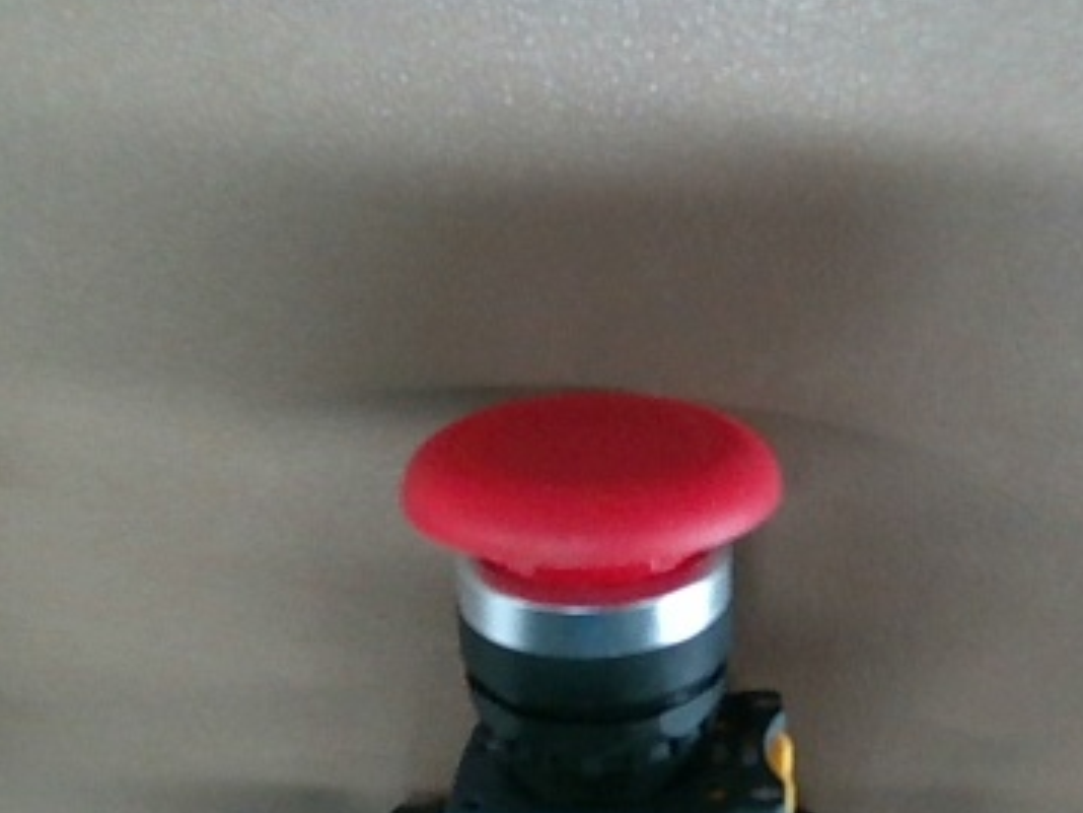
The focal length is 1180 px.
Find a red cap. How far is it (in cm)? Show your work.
Position in the image: (588, 494)
Opposite edges: (403, 496), (777, 496)
Size in pixels = 777 − 403 = 374 px
Physical size ≈ 3.8 cm
Depth = focal length × physical size ÷ size in pixels = 1180 × 3.8 ÷ 374 = 12.0 cm
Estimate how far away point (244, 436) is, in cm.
14.3
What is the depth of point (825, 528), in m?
0.14
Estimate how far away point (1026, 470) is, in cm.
14.0
